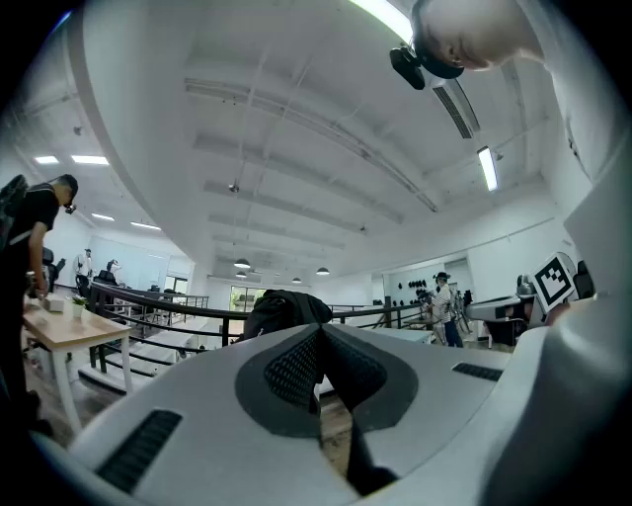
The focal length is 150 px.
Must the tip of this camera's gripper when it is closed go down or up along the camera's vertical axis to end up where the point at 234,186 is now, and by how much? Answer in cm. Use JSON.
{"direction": "up", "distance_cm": 113.4}

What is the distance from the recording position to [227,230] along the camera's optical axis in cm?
490.6

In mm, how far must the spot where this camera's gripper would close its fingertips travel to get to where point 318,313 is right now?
515

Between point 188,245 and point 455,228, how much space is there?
279.27 inches

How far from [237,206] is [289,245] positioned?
9.131ft

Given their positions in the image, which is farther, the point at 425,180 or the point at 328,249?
the point at 328,249

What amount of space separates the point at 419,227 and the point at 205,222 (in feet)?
22.273

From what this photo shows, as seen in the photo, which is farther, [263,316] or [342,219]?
[342,219]

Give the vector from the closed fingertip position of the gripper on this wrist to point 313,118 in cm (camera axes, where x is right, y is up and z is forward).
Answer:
(-5.9, 178.7, 143.9)

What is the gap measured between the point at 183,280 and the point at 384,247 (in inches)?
295.01

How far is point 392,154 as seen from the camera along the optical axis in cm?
212.3

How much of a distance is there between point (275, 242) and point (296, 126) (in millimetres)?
4564

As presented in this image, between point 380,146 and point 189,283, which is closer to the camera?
point 380,146

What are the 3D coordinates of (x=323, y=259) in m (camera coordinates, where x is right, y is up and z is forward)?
(0.280, -0.368, 7.021)

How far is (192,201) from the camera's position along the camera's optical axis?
2894mm

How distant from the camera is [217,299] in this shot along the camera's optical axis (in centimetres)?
539.5

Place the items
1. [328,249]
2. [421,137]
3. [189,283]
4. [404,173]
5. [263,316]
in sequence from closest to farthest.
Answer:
1. [263,316]
2. [421,137]
3. [404,173]
4. [189,283]
5. [328,249]

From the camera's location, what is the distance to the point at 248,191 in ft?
10.895

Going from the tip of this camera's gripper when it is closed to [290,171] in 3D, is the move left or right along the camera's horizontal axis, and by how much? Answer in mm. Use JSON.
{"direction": "left", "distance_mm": 527}

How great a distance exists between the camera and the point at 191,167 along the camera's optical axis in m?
2.332

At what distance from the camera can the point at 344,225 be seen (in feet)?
15.736

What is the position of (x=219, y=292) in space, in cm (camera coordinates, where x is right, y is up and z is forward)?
(-415.4, -171.9, 556.5)

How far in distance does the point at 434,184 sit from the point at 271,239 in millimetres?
5429

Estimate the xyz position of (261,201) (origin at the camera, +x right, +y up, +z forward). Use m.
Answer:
(-1.451, 1.306, 3.600)

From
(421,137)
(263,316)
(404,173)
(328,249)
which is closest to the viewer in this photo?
(263,316)

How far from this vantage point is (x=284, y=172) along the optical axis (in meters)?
2.633

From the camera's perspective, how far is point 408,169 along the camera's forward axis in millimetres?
2369
